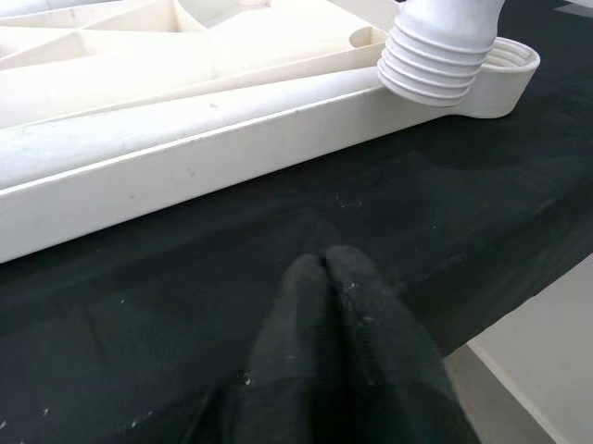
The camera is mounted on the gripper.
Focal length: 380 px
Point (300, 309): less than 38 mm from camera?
No.
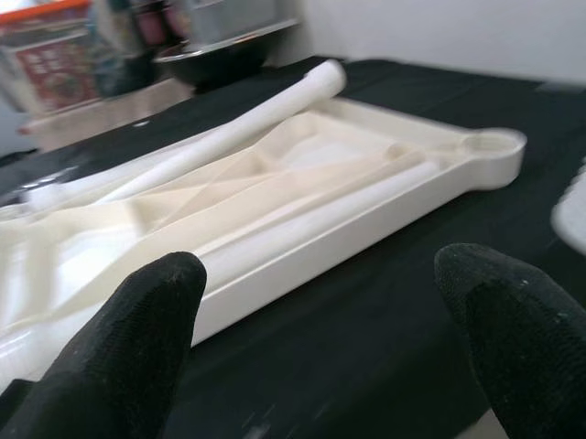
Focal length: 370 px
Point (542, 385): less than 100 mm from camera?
Yes.
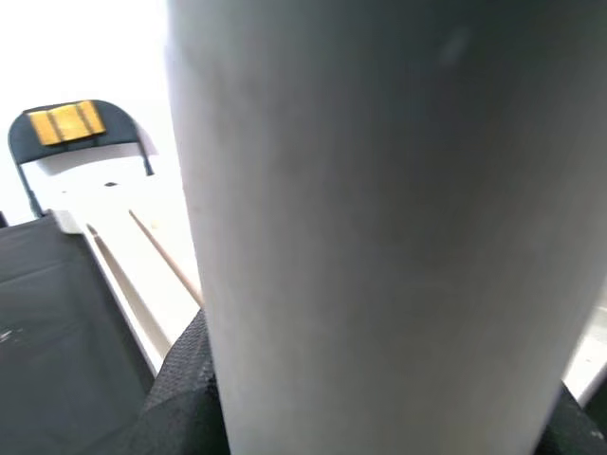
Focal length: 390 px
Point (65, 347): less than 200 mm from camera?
No.
